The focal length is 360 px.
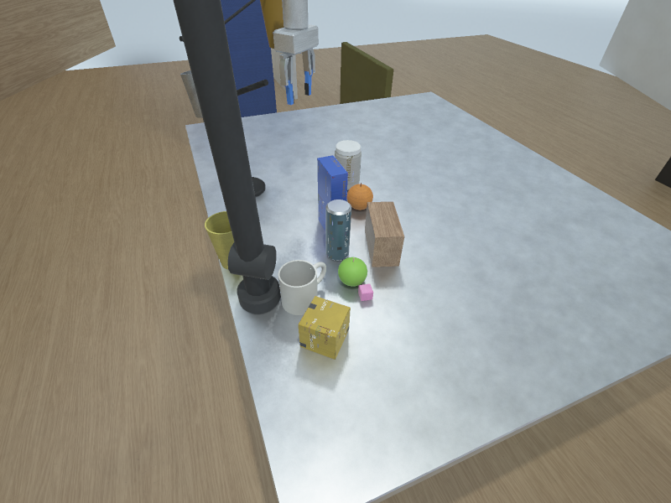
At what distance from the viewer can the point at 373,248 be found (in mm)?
770

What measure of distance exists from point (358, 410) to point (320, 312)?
16.6cm

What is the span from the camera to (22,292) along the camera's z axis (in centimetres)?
162.9

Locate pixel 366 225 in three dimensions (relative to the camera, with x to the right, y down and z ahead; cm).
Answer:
(7.4, -6.2, 85.5)

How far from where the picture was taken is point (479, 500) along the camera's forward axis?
1.066 metres

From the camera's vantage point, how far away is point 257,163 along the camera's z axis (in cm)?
113.9

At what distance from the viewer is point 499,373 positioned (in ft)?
2.025

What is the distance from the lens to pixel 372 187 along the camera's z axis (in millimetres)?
1048

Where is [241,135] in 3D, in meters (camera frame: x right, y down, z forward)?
(-0.126, -0.155, 0.483)

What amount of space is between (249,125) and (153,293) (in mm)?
873

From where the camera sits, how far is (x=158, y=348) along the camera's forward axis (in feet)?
4.681

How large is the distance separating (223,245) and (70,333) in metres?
1.177

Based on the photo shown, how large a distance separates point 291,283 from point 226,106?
381 millimetres

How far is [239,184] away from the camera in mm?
522

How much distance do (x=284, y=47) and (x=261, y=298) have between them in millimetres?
481

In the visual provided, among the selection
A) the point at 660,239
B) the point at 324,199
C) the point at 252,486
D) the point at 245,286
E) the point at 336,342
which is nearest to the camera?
the point at 336,342

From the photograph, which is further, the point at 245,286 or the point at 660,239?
the point at 660,239

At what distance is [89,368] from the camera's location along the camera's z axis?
135.8cm

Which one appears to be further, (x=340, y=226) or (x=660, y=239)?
(x=660, y=239)

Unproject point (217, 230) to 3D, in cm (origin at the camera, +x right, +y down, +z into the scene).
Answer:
(-25.1, -4.6, 77.5)

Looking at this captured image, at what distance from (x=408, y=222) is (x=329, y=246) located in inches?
9.73

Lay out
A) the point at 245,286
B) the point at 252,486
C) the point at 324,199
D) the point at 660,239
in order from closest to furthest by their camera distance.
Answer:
the point at 245,286 < the point at 324,199 < the point at 660,239 < the point at 252,486
